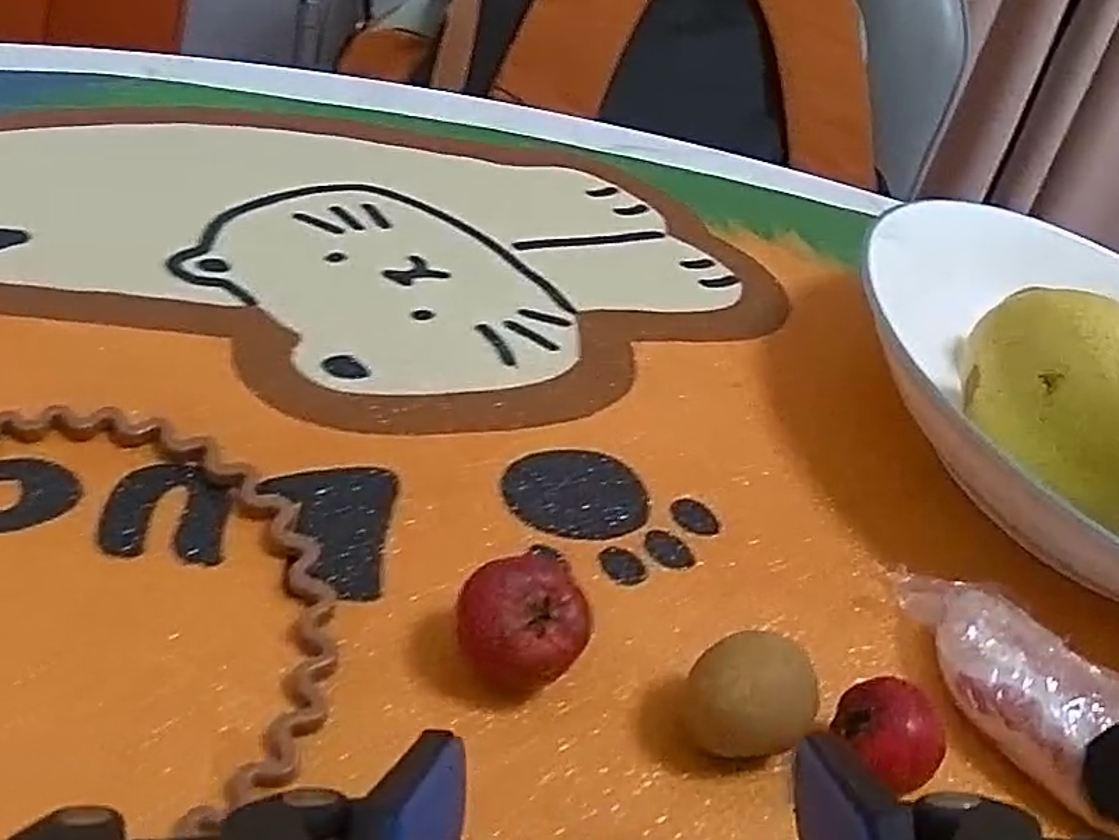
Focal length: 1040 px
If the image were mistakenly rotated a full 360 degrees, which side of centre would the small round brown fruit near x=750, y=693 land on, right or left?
right
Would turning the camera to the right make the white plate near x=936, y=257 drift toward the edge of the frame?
no
